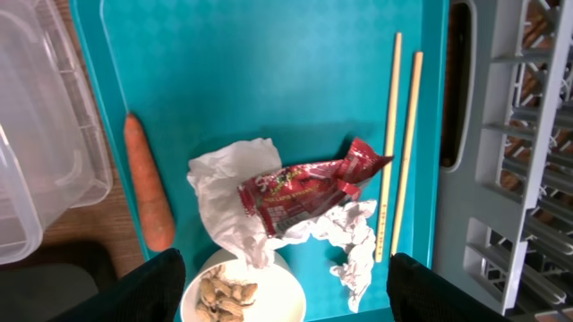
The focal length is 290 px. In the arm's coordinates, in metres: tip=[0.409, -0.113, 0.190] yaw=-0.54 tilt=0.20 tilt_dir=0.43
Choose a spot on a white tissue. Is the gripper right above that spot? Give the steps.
White tissue: pixel (245, 159)
Going straight down, the gripper lands at: (264, 142)
Gap right in the image ~ -0.018 m
Gap up in the image ~ -0.015 m
Image right, in the arm's axes = (cos(yaw), sin(yaw)) = (cos(-0.54), sin(-0.54)) = (0.858, -0.514)
Image up, in the arm's axes = (-sin(yaw), cos(yaw)) = (0.514, 0.858)
Move = gap right * image right + gap up * image up = -0.018 * (0.858, -0.514) + (-0.015) * (0.514, 0.858) = (-0.023, -0.004) m
Target = tip + move = (0.409, -0.113) + (-0.023, -0.004) = (0.386, -0.117) m
Length of the move = sqrt((-0.023)**2 + (-0.004)**2) = 0.023 m
Lined up (within 0.02 m)? 0.023 >= 0.02, so no
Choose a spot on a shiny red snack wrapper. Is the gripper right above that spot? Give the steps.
Shiny red snack wrapper: pixel (289, 195)
Going straight down, the gripper lands at: (264, 142)
Gap right in the image ~ 0.021 m
Gap up in the image ~ -0.043 m
Image right, in the arm's axes = (cos(yaw), sin(yaw)) = (cos(-0.54), sin(-0.54)) = (0.858, -0.514)
Image up, in the arm's axes = (-sin(yaw), cos(yaw)) = (0.514, 0.858)
Move = gap right * image right + gap up * image up = 0.021 * (0.858, -0.514) + (-0.043) * (0.514, 0.858) = (-0.004, -0.048) m
Target = tip + move = (0.409, -0.113) + (-0.004, -0.048) = (0.405, -0.161) m
Length of the move = sqrt((-0.004)**2 + (-0.048)**2) = 0.048 m
Lined up (within 0.02 m)? 0.048 >= 0.02, so no
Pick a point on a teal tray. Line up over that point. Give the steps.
Teal tray: pixel (229, 71)
Going straight down, the gripper lands at: (264, 142)
Gap right in the image ~ -0.029 m
Gap up in the image ~ 0.063 m
Image right, in the arm's axes = (cos(yaw), sin(yaw)) = (cos(-0.54), sin(-0.54)) = (0.858, -0.514)
Image up, in the arm's axes = (-sin(yaw), cos(yaw)) = (0.514, 0.858)
Move = gap right * image right + gap up * image up = -0.029 * (0.858, -0.514) + 0.063 * (0.514, 0.858) = (0.007, 0.069) m
Target = tip + move = (0.409, -0.113) + (0.007, 0.069) = (0.416, -0.044) m
Length of the move = sqrt(0.007**2 + 0.069**2) = 0.069 m
Lined up before moving (within 0.02 m)? 0.069 >= 0.02, so no
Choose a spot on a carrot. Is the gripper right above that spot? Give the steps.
Carrot: pixel (156, 218)
Going straight down, the gripper lands at: (264, 142)
Gap right in the image ~ -0.099 m
Gap up in the image ~ -0.066 m
Image right, in the arm's axes = (cos(yaw), sin(yaw)) = (cos(-0.54), sin(-0.54)) = (0.858, -0.514)
Image up, in the arm's axes = (-sin(yaw), cos(yaw)) = (0.514, 0.858)
Move = gap right * image right + gap up * image up = -0.099 * (0.858, -0.514) + (-0.066) * (0.514, 0.858) = (-0.119, -0.006) m
Target = tip + move = (0.409, -0.113) + (-0.119, -0.006) = (0.290, -0.119) m
Length of the move = sqrt((-0.119)**2 + (-0.006)**2) = 0.119 m
Lined up (within 0.02 m)? 0.119 >= 0.02, so no
